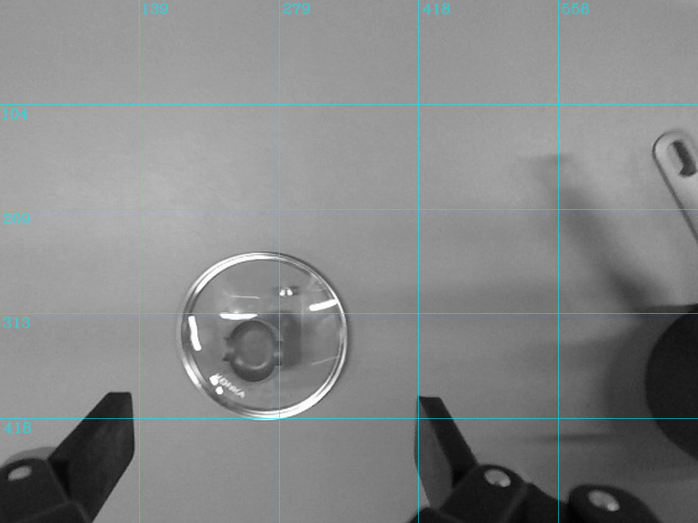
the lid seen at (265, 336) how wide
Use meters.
0.173 metres
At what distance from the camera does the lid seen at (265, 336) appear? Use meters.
0.439 metres
